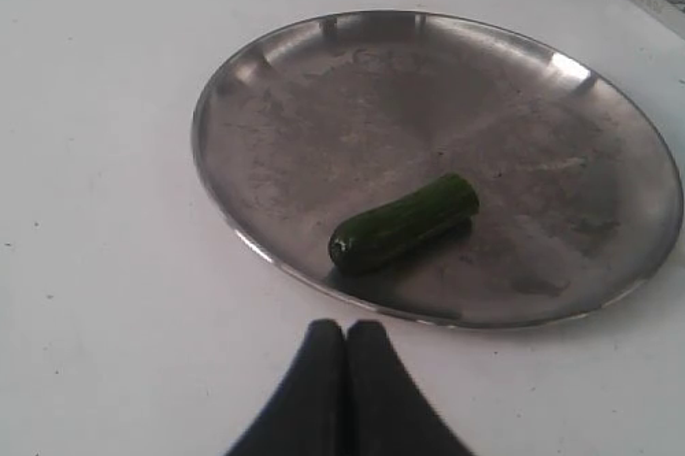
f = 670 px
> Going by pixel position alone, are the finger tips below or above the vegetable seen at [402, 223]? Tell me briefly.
The finger tips appear below the vegetable seen at [402, 223] in the picture.
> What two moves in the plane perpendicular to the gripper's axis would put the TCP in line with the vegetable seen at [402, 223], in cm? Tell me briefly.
Shift 2.9 centimeters right and 5.3 centimeters down.
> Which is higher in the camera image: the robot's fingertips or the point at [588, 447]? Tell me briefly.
In the camera image, the robot's fingertips appear higher than the point at [588, 447].
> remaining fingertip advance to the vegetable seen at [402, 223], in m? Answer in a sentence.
The forward distance from the fingertips along the tool axis to the vegetable seen at [402, 223] is 0.187 meters.
